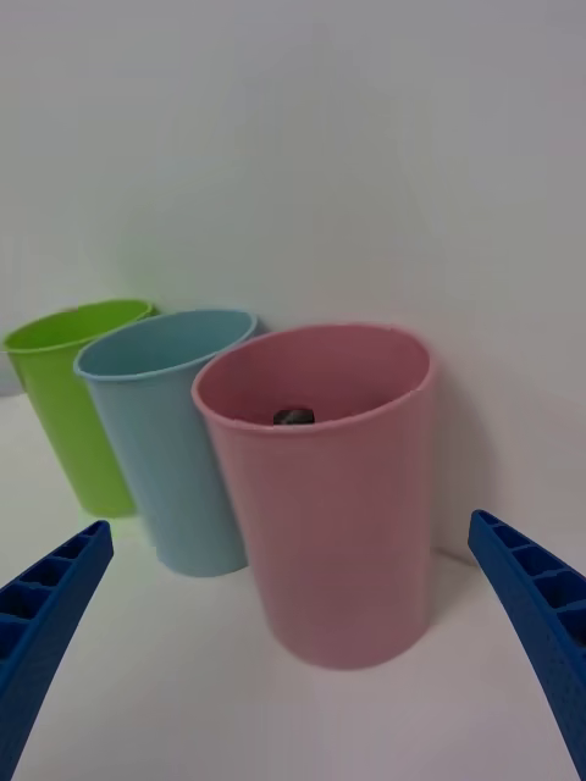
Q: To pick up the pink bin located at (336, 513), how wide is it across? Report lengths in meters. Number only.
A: 0.138
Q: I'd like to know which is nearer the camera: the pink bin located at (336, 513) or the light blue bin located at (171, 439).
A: pink bin
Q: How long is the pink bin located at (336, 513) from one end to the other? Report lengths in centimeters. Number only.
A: 26.3
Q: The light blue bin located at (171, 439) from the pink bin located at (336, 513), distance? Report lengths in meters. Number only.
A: 0.159
